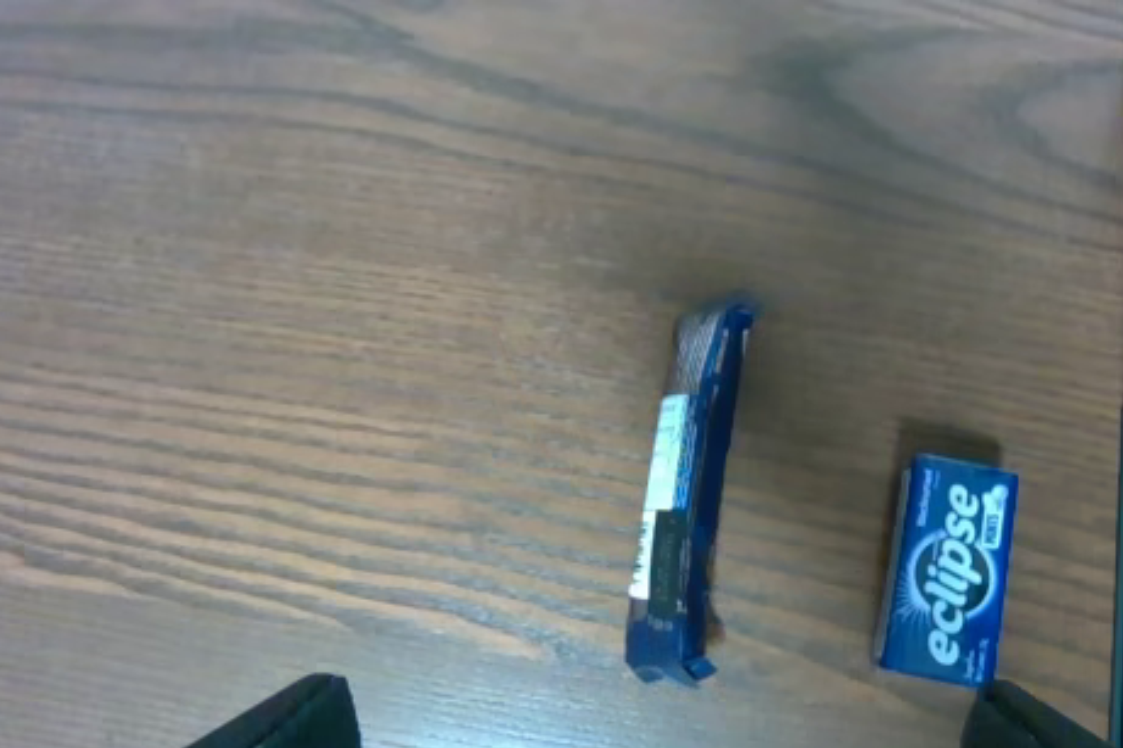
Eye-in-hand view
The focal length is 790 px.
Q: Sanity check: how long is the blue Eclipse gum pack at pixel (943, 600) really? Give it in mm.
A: 76 mm end to end.
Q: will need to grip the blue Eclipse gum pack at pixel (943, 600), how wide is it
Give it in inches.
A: Somewhere near 1.5 in.
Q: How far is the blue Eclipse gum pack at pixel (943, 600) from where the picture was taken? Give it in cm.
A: The camera is 27.1 cm from the blue Eclipse gum pack at pixel (943, 600).
